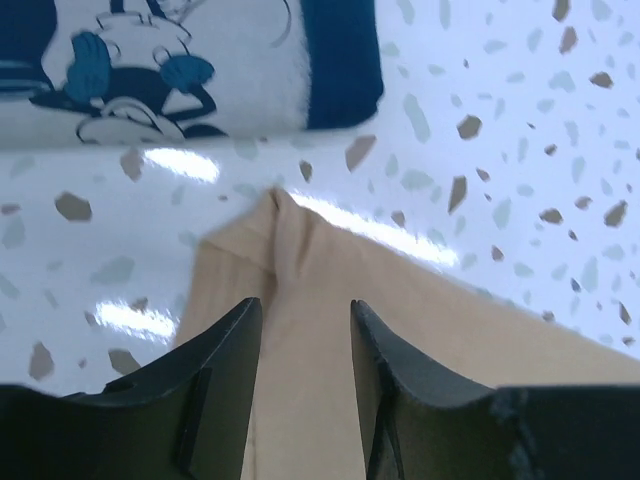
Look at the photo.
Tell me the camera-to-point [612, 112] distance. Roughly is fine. 29 centimeters
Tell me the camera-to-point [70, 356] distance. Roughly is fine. 21 centimeters
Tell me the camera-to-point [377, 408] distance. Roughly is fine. 8 centimeters
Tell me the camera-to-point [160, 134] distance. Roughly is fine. 20 centimeters
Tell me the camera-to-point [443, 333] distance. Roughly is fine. 26 centimeters
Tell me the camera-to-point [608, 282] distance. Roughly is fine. 30 centimeters
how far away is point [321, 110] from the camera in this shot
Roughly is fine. 20 centimeters
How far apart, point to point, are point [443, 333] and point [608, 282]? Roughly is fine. 15 centimeters
